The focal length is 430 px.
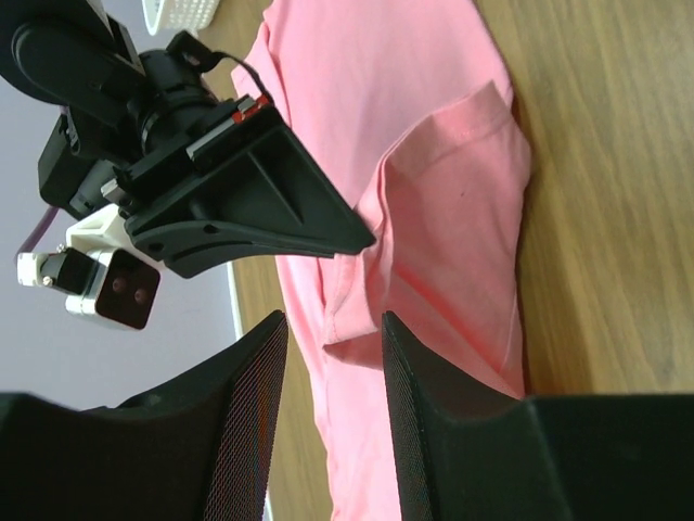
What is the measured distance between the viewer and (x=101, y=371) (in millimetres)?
615

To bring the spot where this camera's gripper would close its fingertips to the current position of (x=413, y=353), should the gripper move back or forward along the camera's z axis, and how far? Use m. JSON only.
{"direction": "back", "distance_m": 0.046}

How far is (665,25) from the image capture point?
0.185m

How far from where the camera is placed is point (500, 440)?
0.131 feet

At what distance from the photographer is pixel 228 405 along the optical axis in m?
0.077

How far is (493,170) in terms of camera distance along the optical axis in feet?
0.756

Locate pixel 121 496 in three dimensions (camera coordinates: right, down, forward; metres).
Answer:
(-0.026, 0.027, 0.049)

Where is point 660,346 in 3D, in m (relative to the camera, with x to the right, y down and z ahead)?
(0.147, 0.038, 0.198)

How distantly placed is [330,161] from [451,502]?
0.386 m

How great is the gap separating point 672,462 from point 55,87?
27.8 centimetres

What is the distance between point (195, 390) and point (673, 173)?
214mm

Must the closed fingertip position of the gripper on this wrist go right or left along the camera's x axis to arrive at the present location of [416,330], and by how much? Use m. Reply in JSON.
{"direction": "right", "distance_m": 0.038}

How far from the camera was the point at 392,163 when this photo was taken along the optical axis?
210 millimetres

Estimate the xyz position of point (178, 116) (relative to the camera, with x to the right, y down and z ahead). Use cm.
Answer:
(-9.9, -8.6, 24.2)

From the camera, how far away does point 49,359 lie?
584 mm

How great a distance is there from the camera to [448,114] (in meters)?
0.216

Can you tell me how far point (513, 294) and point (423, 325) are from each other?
0.074 meters

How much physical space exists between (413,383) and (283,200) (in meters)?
0.150

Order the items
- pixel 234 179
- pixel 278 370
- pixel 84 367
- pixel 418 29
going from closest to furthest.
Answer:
pixel 278 370
pixel 234 179
pixel 418 29
pixel 84 367

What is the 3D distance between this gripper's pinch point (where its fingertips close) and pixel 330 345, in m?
0.040

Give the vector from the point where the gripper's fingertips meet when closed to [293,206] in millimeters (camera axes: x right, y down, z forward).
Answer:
(-23, -47, 66)

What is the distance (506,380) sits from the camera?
0.237 metres

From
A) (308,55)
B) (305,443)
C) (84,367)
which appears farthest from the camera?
(84,367)

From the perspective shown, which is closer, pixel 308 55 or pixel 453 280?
pixel 453 280

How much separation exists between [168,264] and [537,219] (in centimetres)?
21.1

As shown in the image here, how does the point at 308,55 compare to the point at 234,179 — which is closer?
the point at 234,179
